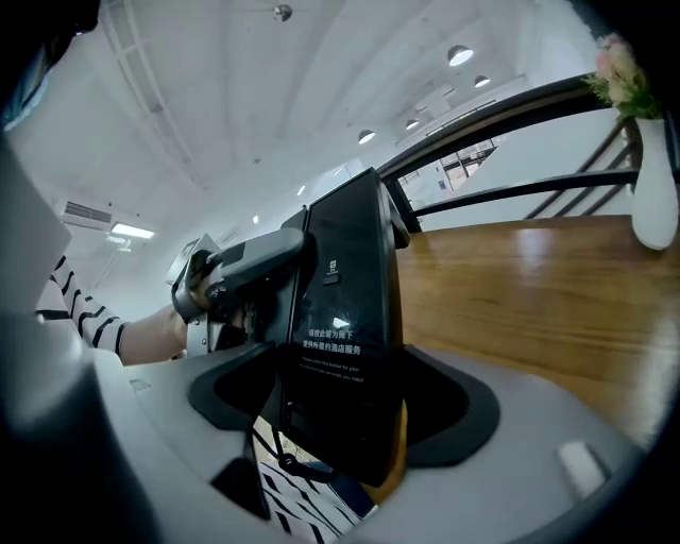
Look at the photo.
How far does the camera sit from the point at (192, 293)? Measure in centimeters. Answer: 13.1
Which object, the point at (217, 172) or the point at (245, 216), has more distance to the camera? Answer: point at (245, 216)
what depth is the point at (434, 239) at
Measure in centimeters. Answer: 54.0
